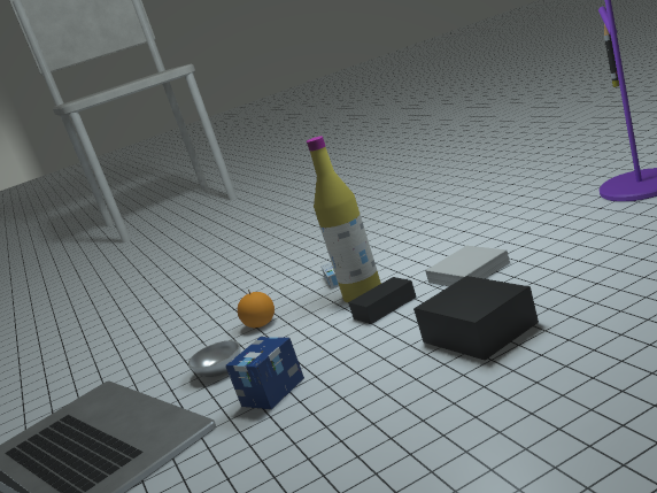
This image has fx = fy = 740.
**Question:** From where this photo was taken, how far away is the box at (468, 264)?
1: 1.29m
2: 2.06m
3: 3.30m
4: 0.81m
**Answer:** 1

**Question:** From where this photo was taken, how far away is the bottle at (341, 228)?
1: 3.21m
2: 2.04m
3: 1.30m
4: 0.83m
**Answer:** 3

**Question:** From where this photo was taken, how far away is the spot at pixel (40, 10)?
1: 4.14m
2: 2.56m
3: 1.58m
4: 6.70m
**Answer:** 2

